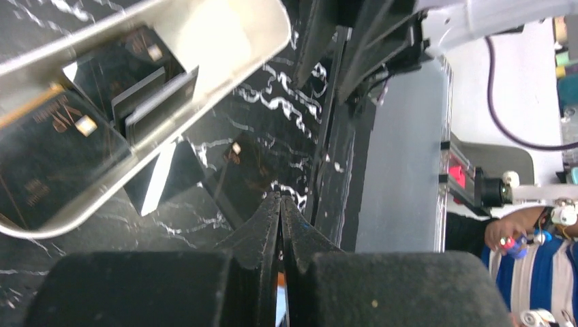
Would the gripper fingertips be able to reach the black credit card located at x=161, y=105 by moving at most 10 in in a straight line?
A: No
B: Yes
B
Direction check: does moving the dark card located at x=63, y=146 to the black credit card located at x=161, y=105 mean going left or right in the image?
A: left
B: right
B
